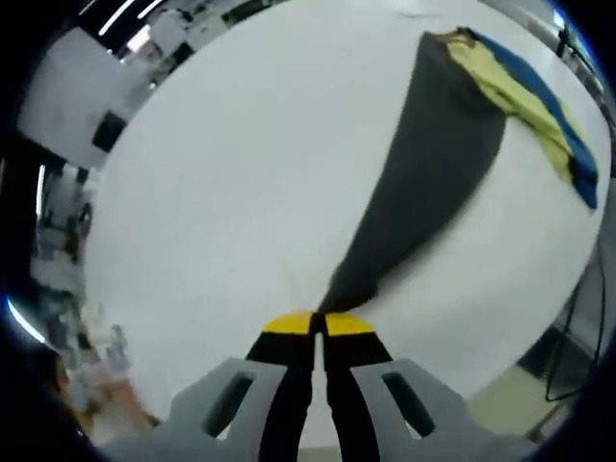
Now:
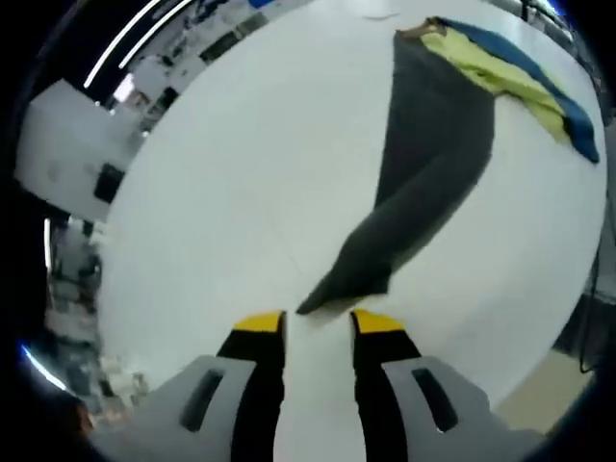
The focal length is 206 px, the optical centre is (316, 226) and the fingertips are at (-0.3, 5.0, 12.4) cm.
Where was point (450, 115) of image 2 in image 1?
[460, 126]
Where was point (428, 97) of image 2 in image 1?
[442, 103]
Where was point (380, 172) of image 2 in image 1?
[382, 172]
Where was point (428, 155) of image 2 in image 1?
[432, 160]
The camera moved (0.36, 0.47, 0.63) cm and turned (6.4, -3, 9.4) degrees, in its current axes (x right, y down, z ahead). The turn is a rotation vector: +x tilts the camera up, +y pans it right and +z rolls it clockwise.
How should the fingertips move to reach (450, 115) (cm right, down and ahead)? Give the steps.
In image 1: (460, 126)
Lens distortion: too large to triangulate
Depth by eye ≈ 16.3 cm
Right of the camera ≈ 14.7 cm
Down from the camera ≈ -12.1 cm
Offset = (right, down, depth) - fingertips = (14.7, -12.1, 16.3) - (-0.3, 5.0, 12.4) = (15.0, -17.1, 3.9) cm
If I closed now, would that point be between the fingertips? no
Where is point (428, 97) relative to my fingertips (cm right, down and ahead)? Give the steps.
In image 1: (442, 103)
Lens distortion: too large to triangulate
Depth by eye ≈ 17.8 cm
Right of the camera ≈ 13.2 cm
Down from the camera ≈ -15.0 cm
Offset = (right, down, depth) - fingertips = (13.2, -15.0, 17.8) - (-0.3, 5.0, 12.4) = (13.5, -20.0, 5.4) cm
If I closed now, would that point be between the fingertips? no
